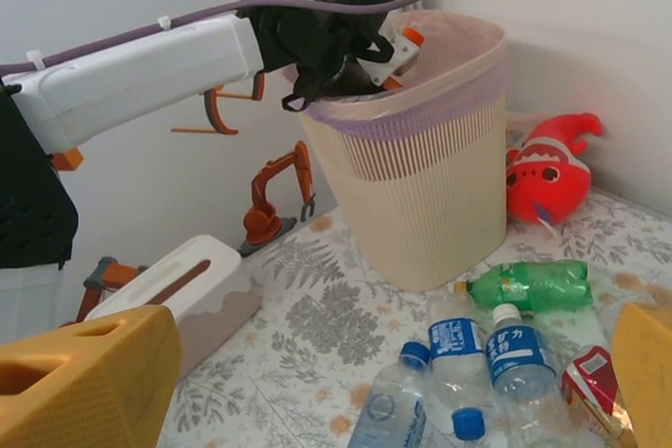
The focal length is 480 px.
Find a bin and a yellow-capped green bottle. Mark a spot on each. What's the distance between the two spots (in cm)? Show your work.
Bin: at (411, 157), depth ≈ 51.8 cm
Yellow-capped green bottle: at (536, 288), depth ≈ 55.4 cm
Gap across the image ≈ 21.0 cm
Depth gap = 55.4 − 51.8 = 3.6 cm
Total distance = √(gap across the image² + depth gap²) = √(21.0² + 3.6²) = 21.3 cm
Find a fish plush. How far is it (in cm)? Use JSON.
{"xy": [547, 181], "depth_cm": 65.7}
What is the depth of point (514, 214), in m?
0.696
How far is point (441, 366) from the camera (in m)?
0.499
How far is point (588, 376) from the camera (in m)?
0.445
